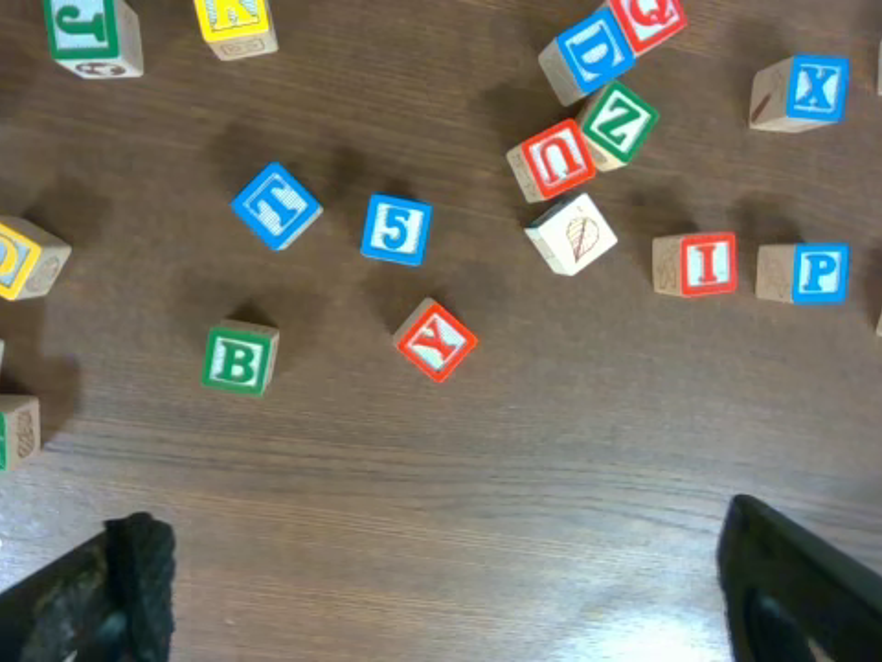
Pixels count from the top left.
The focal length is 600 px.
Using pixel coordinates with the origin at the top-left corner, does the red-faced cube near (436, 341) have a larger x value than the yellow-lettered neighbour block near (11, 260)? yes
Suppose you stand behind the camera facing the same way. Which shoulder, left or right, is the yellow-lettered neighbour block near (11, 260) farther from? right
